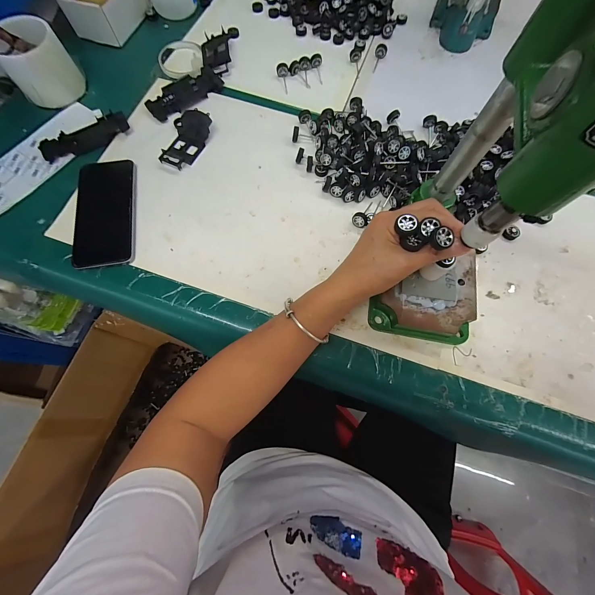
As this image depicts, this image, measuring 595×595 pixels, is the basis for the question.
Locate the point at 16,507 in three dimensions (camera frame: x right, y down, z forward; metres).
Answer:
(-0.627, 0.470, 0.620)

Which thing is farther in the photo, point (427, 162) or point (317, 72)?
point (317, 72)

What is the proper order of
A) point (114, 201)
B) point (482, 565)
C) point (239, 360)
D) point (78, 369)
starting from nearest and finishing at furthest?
point (239, 360), point (114, 201), point (78, 369), point (482, 565)

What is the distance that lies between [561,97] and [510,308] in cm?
26.8

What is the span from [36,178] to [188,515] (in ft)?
1.55

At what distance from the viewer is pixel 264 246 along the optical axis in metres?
0.37

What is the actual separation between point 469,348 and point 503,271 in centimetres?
11.7

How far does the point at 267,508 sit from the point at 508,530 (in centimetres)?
107.7

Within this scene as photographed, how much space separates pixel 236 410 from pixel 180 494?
0.281ft

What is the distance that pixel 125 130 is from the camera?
0.42 m

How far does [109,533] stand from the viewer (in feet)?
0.57

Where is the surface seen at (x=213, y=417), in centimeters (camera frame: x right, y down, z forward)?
(-7.9, 11.3, 26.1)

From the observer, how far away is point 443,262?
286 mm

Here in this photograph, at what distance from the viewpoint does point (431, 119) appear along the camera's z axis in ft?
1.40

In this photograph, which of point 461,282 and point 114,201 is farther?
point 114,201

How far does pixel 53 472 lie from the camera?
2.217 ft

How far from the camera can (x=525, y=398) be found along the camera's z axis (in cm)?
31.7

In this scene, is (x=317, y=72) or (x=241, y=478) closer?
(x=241, y=478)

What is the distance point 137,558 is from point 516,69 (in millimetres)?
409

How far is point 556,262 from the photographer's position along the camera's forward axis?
36.9 centimetres

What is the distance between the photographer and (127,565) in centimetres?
15.7

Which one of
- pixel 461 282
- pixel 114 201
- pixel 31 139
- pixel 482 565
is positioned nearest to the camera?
pixel 461 282

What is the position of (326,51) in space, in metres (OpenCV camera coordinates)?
(0.050, -0.426, 0.482)
